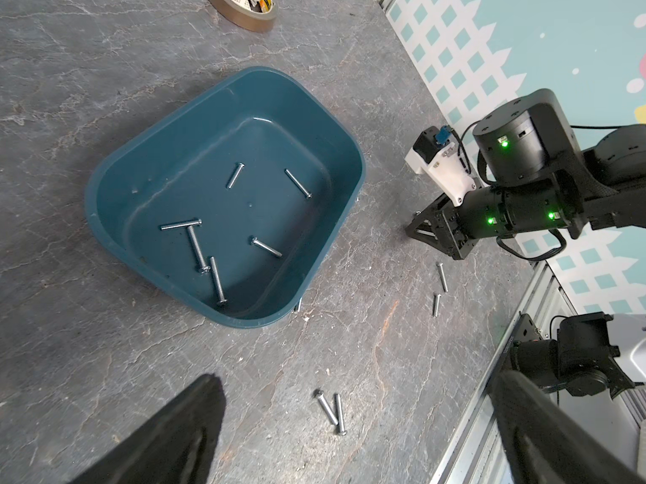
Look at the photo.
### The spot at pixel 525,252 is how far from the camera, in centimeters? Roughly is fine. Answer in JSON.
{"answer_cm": 66}

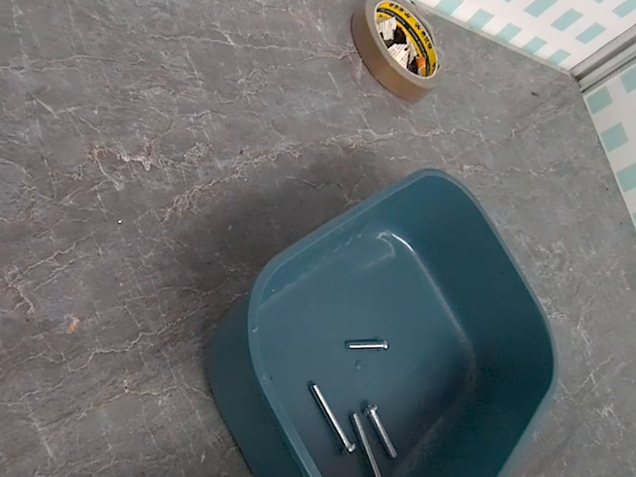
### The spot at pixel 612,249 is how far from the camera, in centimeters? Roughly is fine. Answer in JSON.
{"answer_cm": 72}

